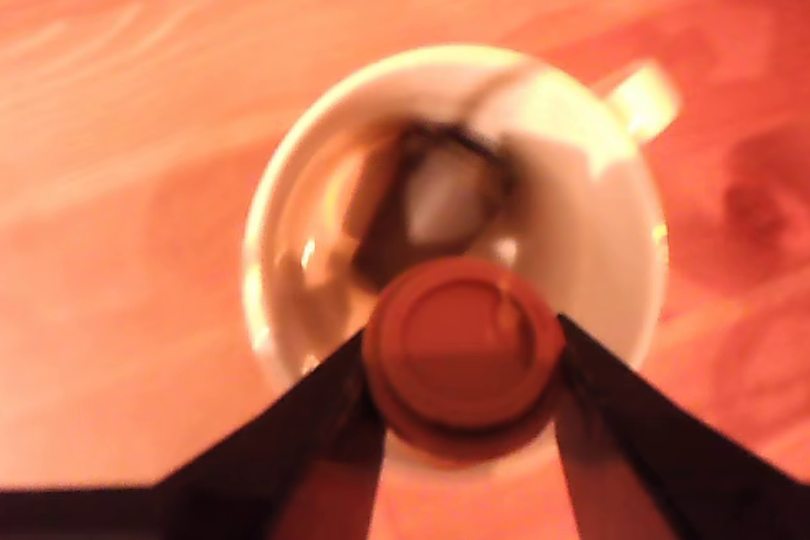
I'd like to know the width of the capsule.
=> 28 mm
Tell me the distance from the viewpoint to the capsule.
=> 105 mm
